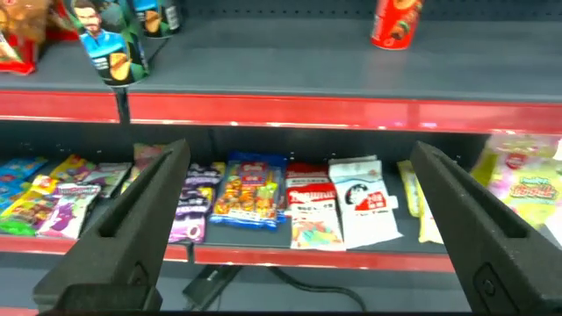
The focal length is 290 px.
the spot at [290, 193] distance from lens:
73.8 cm
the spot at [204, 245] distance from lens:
68.0 cm
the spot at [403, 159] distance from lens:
85.4 cm
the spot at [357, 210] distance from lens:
70.6 cm
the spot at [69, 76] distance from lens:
41.6 cm
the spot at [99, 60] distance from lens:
37.0 cm
